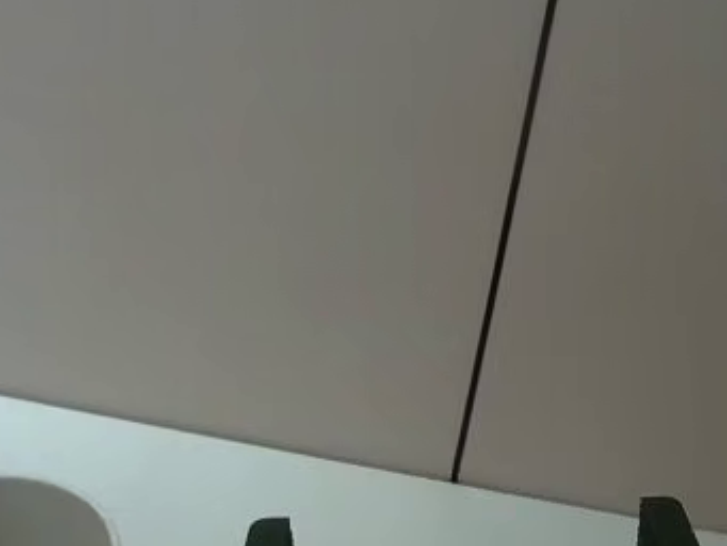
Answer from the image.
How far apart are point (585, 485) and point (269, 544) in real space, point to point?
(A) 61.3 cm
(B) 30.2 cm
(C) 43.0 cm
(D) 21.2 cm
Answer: C
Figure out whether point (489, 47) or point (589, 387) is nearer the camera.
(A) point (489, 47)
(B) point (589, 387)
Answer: A
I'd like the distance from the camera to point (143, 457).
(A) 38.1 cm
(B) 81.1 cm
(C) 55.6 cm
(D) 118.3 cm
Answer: C
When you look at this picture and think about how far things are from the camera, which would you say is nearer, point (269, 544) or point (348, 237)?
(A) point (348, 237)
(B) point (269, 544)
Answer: B
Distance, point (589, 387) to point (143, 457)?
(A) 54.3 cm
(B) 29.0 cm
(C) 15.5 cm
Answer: B
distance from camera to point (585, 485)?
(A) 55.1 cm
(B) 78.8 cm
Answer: A
